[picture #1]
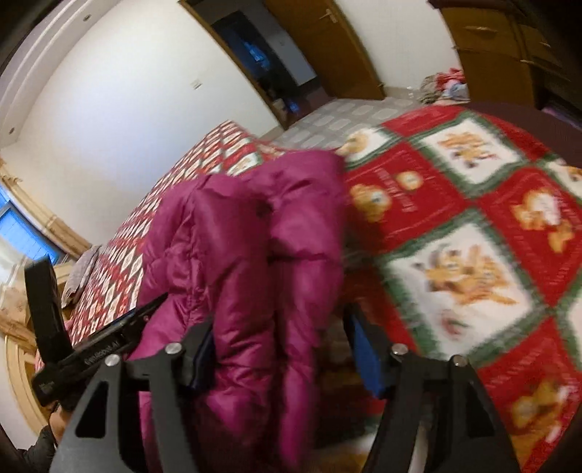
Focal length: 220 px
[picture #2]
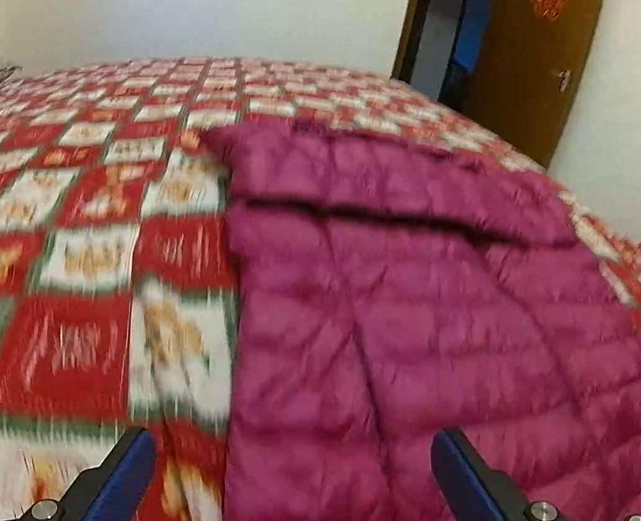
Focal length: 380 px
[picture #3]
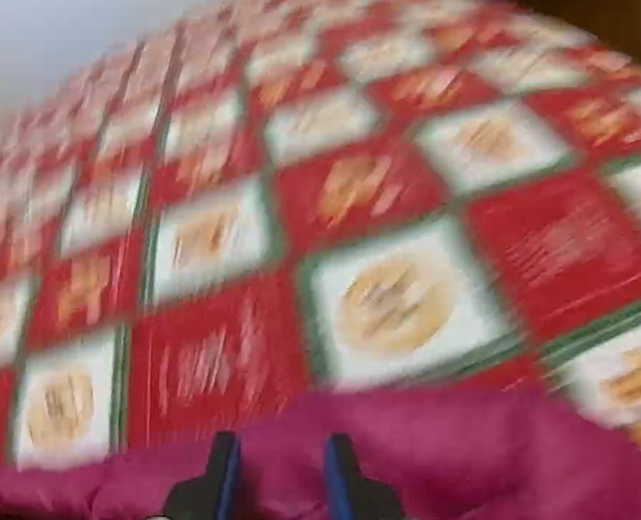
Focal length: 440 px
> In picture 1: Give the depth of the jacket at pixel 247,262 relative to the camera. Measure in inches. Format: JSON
{"answer_in": 3.8}
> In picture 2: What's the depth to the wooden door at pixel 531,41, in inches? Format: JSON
{"answer_in": 79.9}
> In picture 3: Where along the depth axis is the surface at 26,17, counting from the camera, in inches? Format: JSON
{"answer_in": 52.0}
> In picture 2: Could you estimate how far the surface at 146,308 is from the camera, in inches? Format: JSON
{"answer_in": 8.4}
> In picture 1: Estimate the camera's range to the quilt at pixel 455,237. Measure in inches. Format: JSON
{"answer_in": 4.3}
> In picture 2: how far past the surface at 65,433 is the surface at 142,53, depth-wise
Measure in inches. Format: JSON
{"answer_in": 66.3}
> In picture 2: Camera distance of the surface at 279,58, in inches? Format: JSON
{"answer_in": 83.7}
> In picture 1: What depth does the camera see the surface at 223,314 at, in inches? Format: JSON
{"answer_in": 3.4}
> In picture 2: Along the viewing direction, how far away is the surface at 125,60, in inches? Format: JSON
{"answer_in": 70.9}
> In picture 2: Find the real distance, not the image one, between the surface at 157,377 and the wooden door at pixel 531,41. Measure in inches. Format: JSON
{"answer_in": 114.4}
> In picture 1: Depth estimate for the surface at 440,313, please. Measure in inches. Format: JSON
{"answer_in": 3.7}
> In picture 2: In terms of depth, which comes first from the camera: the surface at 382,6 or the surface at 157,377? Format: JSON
{"answer": "surface at 157,377"}
